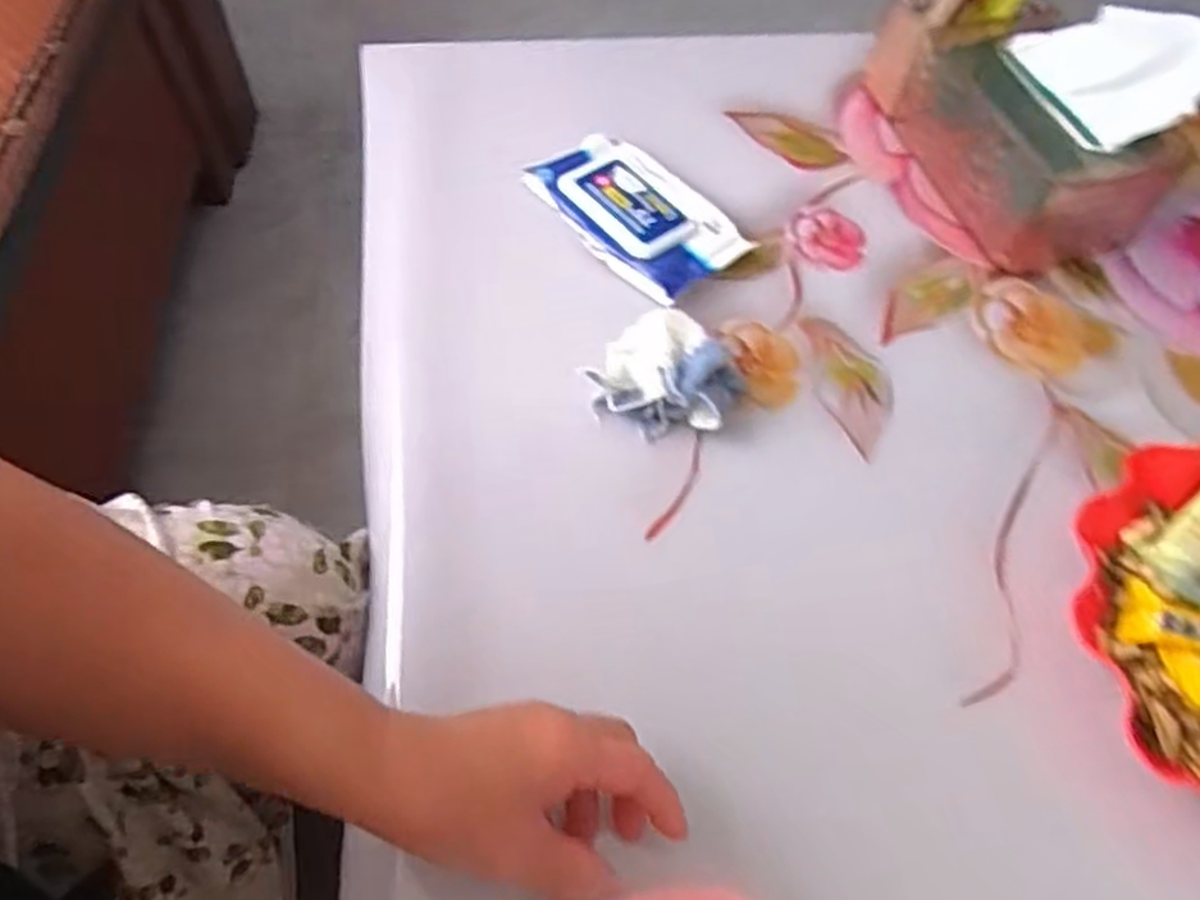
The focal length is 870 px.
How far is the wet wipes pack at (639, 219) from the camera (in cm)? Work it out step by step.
Edges: (574, 147), (707, 280)
Physical size ≈ 13.5 cm
Size in pixels = sqrt((707 - 574)^2 + (280 - 147)^2) = 188 px
Distance = focal length * physical size / size in pixels = 870 * 13.5 / 188 = 62.5 cm
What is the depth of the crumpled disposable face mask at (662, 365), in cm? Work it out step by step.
Edges: (582, 372), (738, 372)
Physical size ≈ 9.6 cm
Size in pixels = 738 - 582 = 156 px
Distance = focal length * physical size / size in pixels = 870 * 9.6 / 156 = 53.5 cm
